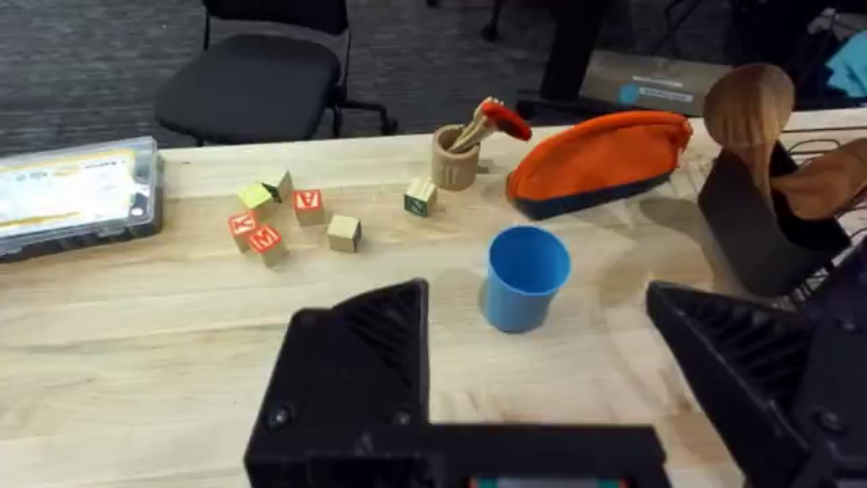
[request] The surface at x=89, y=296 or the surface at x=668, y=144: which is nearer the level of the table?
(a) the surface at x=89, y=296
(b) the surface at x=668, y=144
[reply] (a)
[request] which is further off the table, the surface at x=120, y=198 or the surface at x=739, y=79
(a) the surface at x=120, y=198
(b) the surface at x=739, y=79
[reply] (b)
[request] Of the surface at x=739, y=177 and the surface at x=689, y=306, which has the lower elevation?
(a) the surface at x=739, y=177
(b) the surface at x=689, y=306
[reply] (a)
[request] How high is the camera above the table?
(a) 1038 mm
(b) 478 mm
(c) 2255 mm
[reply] (b)
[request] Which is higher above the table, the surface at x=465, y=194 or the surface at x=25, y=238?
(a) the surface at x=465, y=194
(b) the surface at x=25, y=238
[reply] (b)
